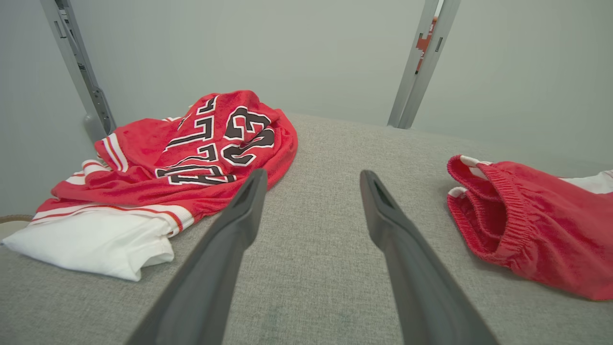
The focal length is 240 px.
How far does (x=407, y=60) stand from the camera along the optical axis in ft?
2.026

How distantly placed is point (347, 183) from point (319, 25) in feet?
1.653

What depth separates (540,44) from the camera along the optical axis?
1.813 ft

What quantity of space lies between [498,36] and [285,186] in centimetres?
68.1

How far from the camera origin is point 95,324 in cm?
14.4

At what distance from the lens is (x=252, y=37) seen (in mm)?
629

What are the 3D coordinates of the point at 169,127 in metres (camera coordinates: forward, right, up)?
(0.274, -0.162, 0.044)

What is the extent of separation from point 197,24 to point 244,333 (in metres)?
0.732

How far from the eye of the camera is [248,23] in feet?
2.002

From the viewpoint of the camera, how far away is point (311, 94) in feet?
2.298

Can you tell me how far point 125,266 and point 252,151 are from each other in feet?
0.469

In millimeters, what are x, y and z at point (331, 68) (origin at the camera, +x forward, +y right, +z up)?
(651, 73, 270)

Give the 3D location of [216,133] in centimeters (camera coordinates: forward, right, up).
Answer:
(26.2, -10.1, 3.5)

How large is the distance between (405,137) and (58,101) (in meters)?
0.745

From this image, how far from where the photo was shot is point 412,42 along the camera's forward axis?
59.2cm

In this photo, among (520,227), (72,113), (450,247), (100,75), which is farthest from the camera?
(100,75)

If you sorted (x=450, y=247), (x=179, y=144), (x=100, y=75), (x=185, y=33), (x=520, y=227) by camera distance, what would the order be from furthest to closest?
(x=100, y=75) → (x=185, y=33) → (x=179, y=144) → (x=450, y=247) → (x=520, y=227)

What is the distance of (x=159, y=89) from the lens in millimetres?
745

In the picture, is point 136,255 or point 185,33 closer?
point 136,255

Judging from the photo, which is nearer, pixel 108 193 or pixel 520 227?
pixel 520 227

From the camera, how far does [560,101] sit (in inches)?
24.45

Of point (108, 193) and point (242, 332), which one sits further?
point (108, 193)

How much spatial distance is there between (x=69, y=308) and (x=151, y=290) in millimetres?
54
